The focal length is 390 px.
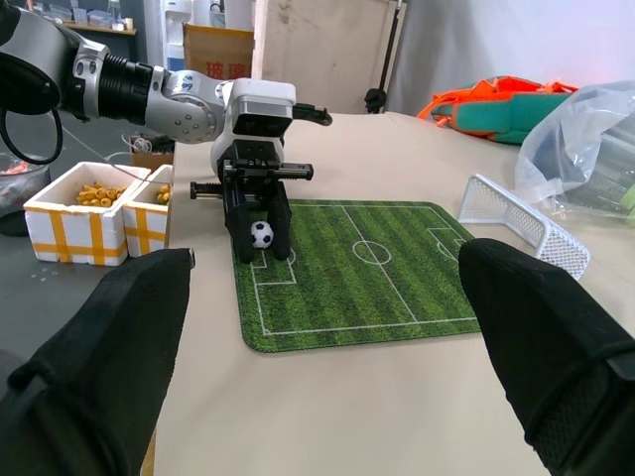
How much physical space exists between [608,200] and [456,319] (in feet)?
1.13

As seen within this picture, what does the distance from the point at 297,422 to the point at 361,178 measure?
347mm

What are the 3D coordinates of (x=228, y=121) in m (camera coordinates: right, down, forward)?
(-0.070, -0.098, 0.330)

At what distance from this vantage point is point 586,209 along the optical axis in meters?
0.48

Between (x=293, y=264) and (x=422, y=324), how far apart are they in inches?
4.23

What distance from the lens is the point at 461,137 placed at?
29.92 inches

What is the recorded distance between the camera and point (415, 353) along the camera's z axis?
24.3 cm

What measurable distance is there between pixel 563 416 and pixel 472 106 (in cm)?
79.5

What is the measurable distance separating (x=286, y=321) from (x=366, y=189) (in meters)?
0.25

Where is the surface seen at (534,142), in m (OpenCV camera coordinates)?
(0.301, -0.129, 0.524)

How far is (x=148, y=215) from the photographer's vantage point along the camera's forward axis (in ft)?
5.22

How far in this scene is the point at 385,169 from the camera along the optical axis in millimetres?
533

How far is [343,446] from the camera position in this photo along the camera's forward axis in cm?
18.4

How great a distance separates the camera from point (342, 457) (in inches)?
7.07

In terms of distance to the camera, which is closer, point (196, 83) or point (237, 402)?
point (237, 402)

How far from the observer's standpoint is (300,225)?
0.37m

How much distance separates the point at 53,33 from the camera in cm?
31.7

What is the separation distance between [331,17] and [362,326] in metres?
1.19

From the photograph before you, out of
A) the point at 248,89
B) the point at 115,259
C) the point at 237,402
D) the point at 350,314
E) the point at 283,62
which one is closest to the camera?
the point at 237,402

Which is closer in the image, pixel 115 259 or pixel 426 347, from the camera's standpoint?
pixel 426 347

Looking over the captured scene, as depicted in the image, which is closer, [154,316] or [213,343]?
[154,316]

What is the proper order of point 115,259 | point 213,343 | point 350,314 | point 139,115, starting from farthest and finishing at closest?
point 115,259 > point 139,115 > point 350,314 > point 213,343

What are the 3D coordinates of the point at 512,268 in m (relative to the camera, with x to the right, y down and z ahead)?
(0.041, 0.006, 0.079)
